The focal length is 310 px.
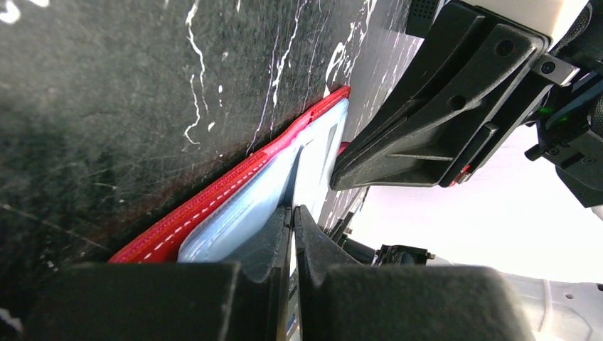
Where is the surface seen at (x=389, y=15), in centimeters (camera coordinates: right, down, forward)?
(6.9, -11.7, 22.6)

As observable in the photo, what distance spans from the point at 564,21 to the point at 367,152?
0.379ft

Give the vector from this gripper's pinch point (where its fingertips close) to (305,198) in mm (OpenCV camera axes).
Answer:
(7, -5, 7)

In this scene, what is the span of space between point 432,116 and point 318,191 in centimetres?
7.5

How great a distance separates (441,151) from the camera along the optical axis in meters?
0.19

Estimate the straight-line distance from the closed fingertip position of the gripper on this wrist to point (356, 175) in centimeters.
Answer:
5.5

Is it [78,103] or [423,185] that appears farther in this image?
[423,185]

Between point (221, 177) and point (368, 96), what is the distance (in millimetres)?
219

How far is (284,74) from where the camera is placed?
102mm

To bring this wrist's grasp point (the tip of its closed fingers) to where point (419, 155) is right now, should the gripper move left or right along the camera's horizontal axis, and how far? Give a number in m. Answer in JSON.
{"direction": "right", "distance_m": 0.075}

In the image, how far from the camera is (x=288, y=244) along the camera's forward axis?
98 mm

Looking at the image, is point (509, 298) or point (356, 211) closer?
point (509, 298)

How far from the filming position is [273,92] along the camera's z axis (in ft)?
0.33

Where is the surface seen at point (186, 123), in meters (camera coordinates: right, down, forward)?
(-0.024, -0.011, 0.067)

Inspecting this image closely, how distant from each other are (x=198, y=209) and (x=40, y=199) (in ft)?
0.12

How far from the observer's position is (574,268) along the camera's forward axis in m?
0.61

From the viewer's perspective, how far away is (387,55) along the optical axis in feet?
0.94

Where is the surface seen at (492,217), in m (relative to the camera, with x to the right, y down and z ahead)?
(0.421, 0.095, 0.652)

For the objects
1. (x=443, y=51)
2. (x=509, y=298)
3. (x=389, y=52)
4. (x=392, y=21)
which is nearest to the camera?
(x=509, y=298)

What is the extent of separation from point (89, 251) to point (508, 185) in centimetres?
73.7

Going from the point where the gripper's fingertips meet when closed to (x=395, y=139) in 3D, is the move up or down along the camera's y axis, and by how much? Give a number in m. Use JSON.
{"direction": "up", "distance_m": 0.037}

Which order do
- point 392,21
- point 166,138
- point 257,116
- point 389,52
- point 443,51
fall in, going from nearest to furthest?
point 166,138
point 257,116
point 443,51
point 392,21
point 389,52

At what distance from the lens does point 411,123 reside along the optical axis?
170mm

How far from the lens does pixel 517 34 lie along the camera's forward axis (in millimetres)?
148

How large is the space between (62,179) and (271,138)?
0.239 ft

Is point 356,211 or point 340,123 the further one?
point 356,211

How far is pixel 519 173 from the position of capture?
23.89 inches
